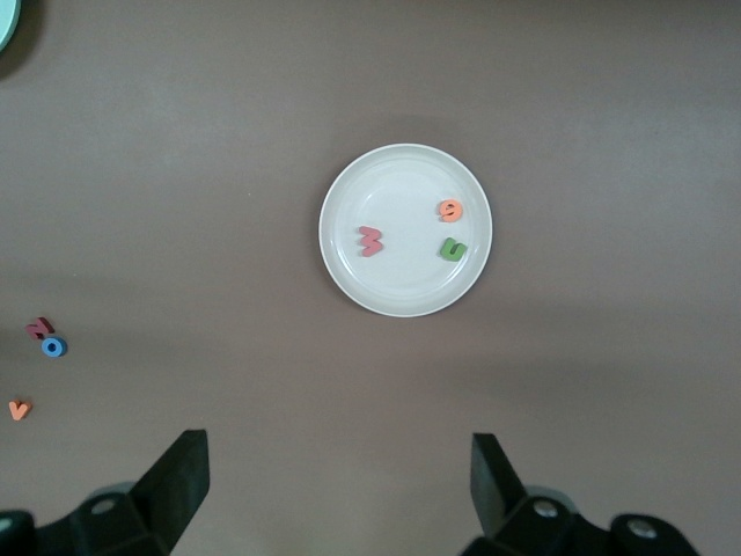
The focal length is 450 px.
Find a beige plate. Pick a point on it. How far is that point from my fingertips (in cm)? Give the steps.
Where the fingertips would meet: at (343, 443), depth ≈ 16.4 cm
Beige plate: at (405, 284), depth ≈ 54.3 cm
Forward = object depth − fingertip depth = 54.3 − 16.4 = 37.9 cm
Right of the fingertips ≈ 5.0 cm
Down from the fingertips ≈ -5.4 cm
Straight-line distance = √(forward² + right² + down²) = √(37.9² + 5.0² + (-5.4)²) = 38.6 cm
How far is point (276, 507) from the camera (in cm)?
60.3
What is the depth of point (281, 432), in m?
0.58
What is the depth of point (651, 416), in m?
0.58
